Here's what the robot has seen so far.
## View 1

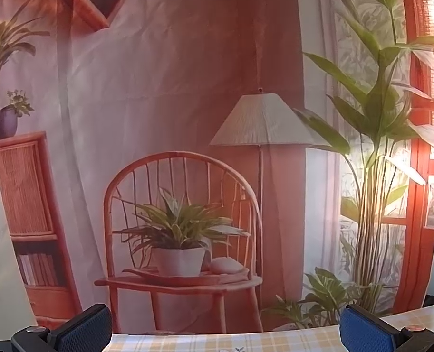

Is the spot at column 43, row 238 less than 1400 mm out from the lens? Yes
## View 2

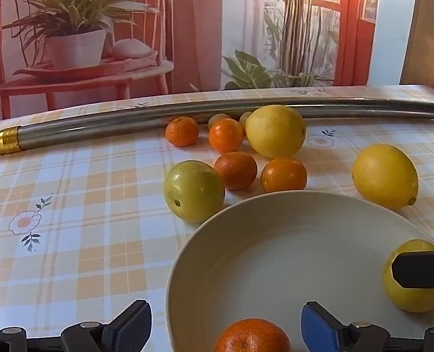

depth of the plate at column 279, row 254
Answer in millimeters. 242
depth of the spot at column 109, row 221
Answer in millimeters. 277
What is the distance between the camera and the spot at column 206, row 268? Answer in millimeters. 217
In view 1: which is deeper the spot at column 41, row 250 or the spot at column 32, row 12 spot at column 41, row 250
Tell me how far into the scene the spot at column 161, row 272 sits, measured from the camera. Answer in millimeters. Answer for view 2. 233
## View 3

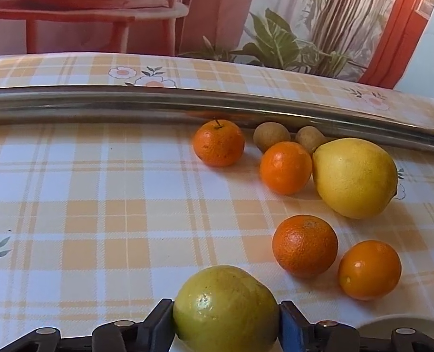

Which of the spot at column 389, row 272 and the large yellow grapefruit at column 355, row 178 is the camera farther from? large yellow grapefruit at column 355, row 178
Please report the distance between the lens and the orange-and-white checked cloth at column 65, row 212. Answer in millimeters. 197
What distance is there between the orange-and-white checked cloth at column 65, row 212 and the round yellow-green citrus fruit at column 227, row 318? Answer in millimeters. 125
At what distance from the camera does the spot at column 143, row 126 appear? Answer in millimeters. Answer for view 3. 265
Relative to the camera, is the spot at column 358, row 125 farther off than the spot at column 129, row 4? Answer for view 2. No
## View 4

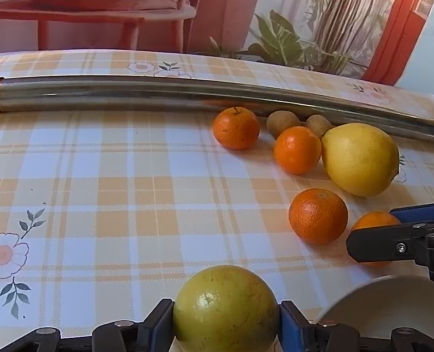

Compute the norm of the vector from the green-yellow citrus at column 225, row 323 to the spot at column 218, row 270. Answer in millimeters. 23
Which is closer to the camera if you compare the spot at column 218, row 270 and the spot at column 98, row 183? spot at column 218, row 270
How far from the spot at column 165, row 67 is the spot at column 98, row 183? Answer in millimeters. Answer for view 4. 181
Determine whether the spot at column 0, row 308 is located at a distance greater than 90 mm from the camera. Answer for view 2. Yes
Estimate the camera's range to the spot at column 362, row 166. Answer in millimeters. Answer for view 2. 285
